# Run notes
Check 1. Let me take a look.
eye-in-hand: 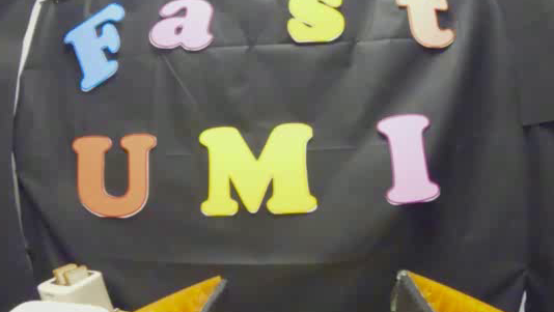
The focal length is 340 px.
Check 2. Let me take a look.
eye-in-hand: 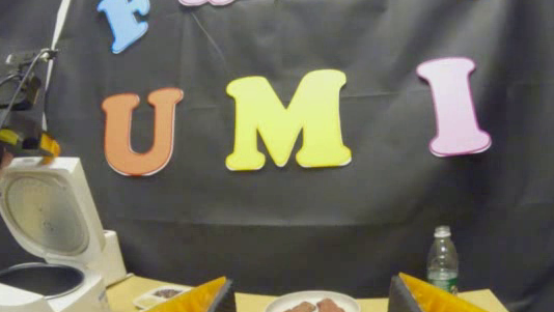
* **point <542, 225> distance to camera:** 69 centimeters
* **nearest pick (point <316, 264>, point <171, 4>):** point <316, 264>
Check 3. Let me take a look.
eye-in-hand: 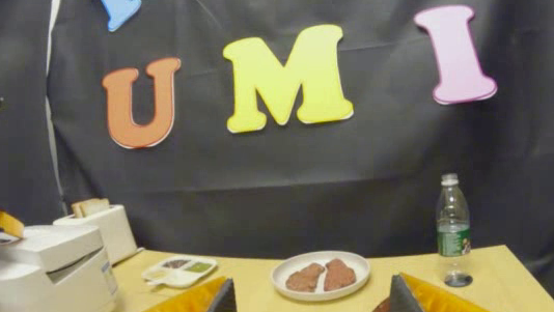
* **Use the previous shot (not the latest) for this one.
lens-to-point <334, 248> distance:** 85 centimeters
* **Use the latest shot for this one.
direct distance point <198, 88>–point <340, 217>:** 58 centimeters
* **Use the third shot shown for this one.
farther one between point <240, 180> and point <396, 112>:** point <240, 180>
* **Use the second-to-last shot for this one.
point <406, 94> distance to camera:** 84 centimeters
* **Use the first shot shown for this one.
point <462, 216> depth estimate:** 93 centimeters
